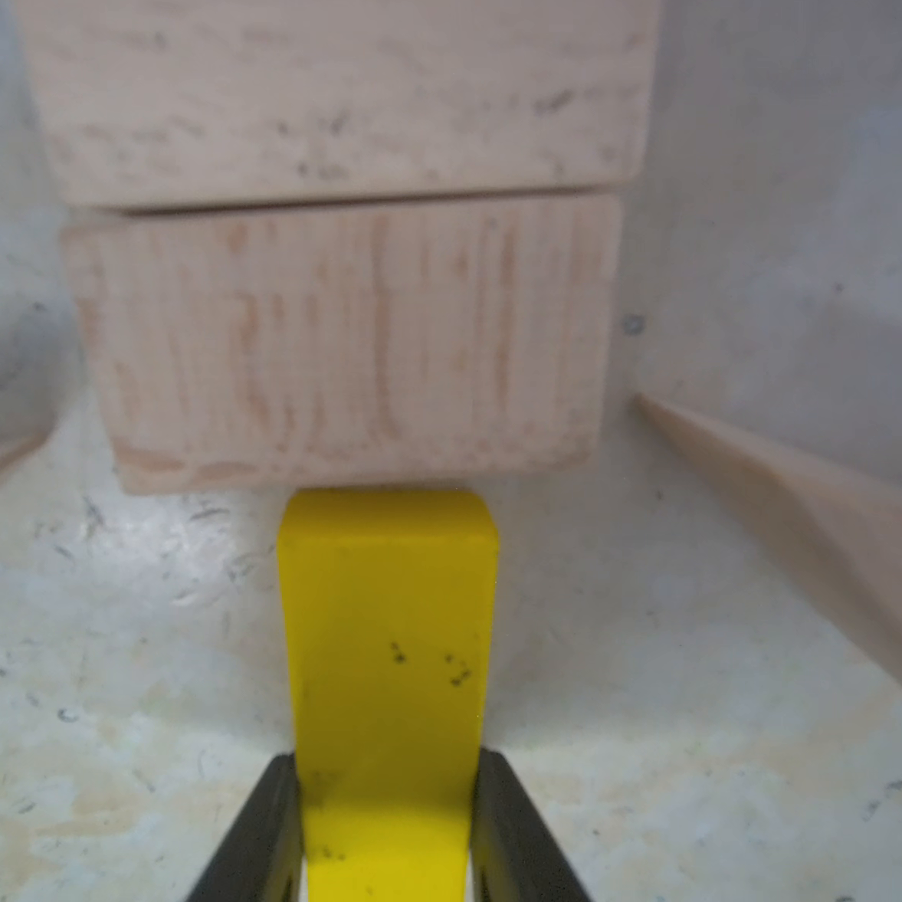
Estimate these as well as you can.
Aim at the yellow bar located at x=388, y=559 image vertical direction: up
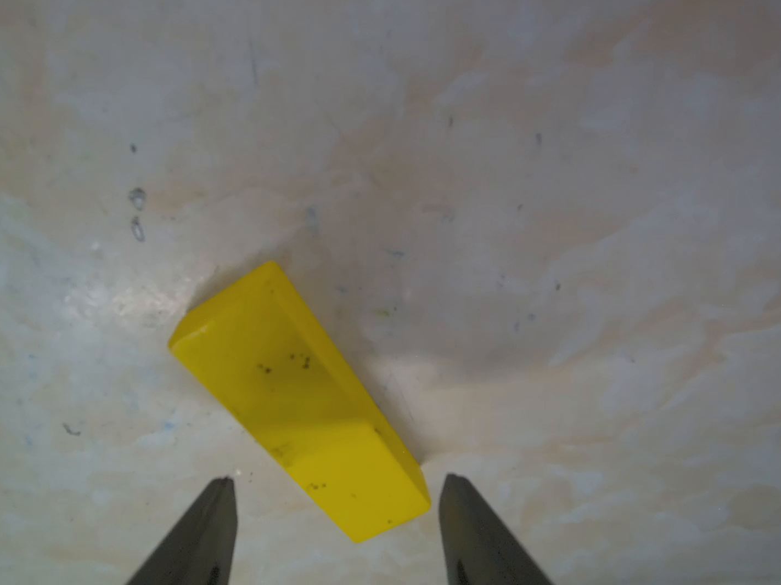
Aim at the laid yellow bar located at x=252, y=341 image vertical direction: up
